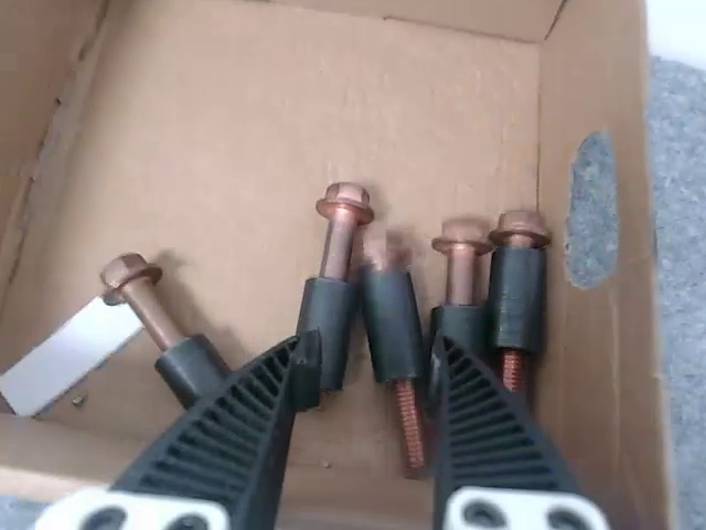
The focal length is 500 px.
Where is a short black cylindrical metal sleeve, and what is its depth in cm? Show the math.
Pixel: (519, 269)
Edges: (514, 347), (517, 248)
Apparent size = sqrt((517 - 514)^2 + (347 - 248)^2) = 99 px
Physical size: about 3.3 cm
Distance = focal length * physical size / apparent size = 500 * 3.3 / 99 = 16.7 cm
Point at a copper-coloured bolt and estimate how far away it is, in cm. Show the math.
Pixel: (464, 242)
Edges: (455, 219), (474, 293)
Apparent size = sqrt((474 - 455)^2 + (293 - 219)^2) = 76 px
Physical size: about 2.6 cm
Distance = focal length * physical size / apparent size = 500 * 2.6 / 76 = 17.1 cm
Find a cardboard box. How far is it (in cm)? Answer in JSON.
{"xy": [178, 131], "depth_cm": 19.2}
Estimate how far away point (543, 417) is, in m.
0.159
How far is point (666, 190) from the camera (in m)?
0.201
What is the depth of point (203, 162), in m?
0.189
